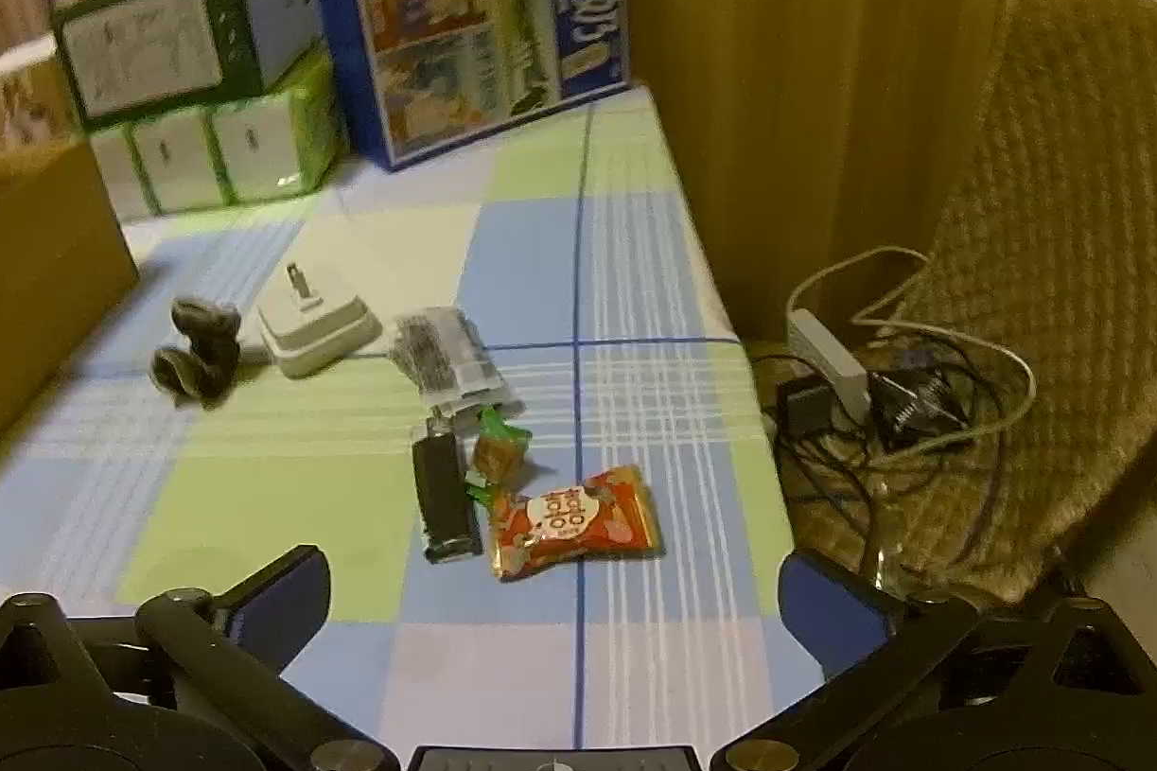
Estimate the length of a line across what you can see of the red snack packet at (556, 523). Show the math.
Real span ≈ 6.8 cm
Opposite edges: (494, 537), (652, 504)
Apparent span = √((652 - 494)² + (537 - 504)²) = 161 px
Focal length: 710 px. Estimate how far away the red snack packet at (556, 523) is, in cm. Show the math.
Distance from the camera = focal length · real span / apparent span = 710 · 6.8 / 161 = 30.0 cm
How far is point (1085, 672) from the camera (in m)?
0.065
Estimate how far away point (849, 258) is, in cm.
89.9
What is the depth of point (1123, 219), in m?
0.458
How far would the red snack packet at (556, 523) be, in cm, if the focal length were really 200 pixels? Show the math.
Distance from the camera = focal length · real span / apparent span = 200 · 6.8 / 161 = 8.4 cm
